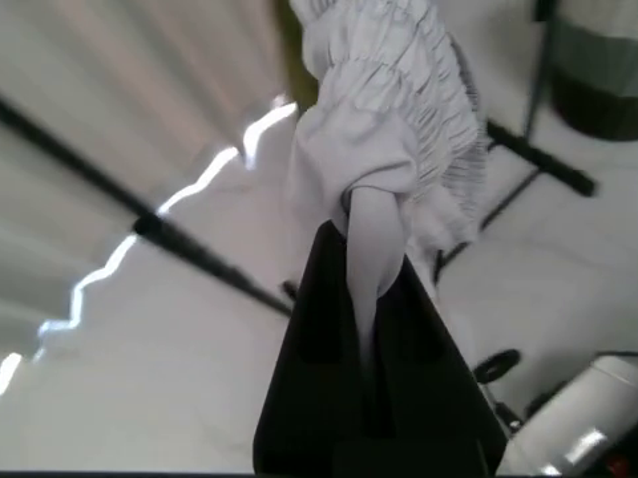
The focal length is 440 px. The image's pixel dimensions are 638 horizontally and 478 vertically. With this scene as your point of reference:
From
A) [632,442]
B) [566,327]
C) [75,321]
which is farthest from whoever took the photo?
[75,321]

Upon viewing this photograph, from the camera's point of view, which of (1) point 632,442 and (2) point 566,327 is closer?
(1) point 632,442

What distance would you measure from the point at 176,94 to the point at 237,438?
94.7cm

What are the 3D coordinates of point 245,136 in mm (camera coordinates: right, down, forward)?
(-246, -345, 1446)

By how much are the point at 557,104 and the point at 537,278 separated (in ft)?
1.585

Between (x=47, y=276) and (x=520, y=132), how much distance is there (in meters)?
1.485

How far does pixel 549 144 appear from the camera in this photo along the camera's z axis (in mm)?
1170

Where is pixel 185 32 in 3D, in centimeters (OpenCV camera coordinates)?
(-34.4, -53.5, 110.8)

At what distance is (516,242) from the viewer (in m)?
1.094

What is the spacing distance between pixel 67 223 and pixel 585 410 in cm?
134.2

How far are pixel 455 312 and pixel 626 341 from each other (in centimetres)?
36.2

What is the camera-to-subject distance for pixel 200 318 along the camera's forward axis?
1.292 metres

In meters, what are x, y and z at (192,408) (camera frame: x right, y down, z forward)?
(-0.351, 0.471, 1.188)

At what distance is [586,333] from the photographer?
97.0 centimetres

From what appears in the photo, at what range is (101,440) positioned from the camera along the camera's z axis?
123.7 centimetres

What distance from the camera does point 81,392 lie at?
1.316 m

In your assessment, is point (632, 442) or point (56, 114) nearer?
point (632, 442)

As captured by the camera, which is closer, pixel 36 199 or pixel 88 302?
pixel 36 199

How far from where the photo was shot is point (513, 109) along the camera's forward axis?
1.244 meters

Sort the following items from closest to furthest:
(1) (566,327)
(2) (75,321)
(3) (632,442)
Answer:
(3) (632,442) → (1) (566,327) → (2) (75,321)

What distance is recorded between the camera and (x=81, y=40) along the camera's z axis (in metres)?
0.971

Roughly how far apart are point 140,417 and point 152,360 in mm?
161

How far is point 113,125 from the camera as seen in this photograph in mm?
1157
